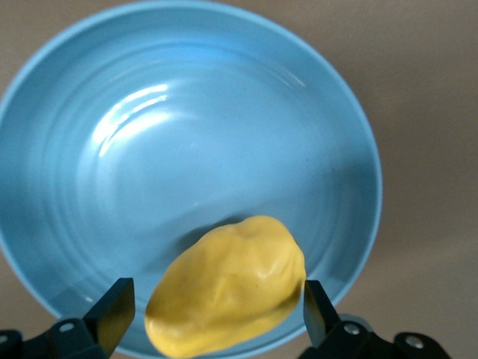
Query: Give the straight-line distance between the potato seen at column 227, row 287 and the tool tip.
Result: 34 mm
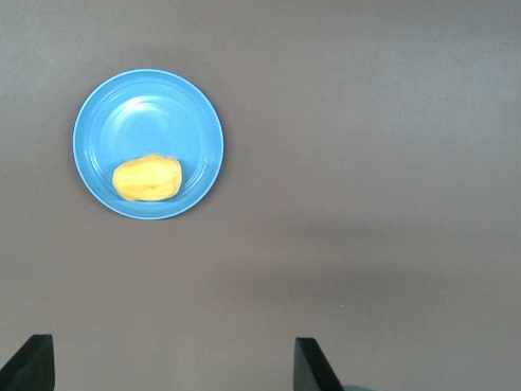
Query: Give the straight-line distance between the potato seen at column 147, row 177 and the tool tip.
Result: 372 mm
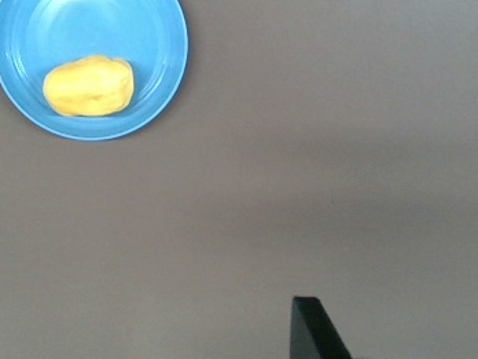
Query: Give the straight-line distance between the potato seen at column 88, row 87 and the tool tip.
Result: 370 mm
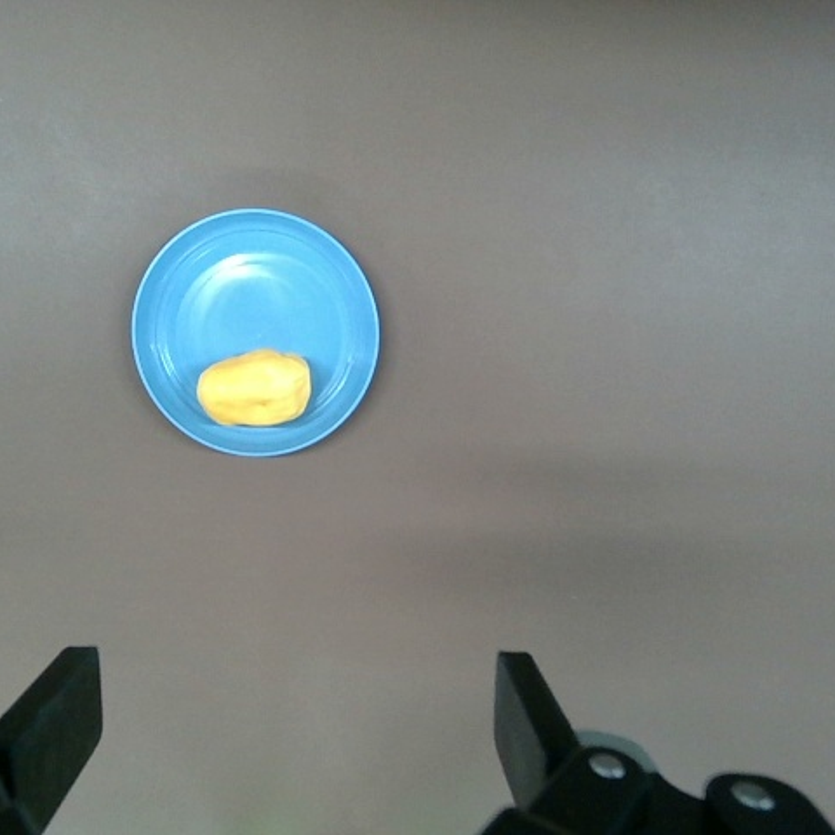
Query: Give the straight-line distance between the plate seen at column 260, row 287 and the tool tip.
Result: 428 mm
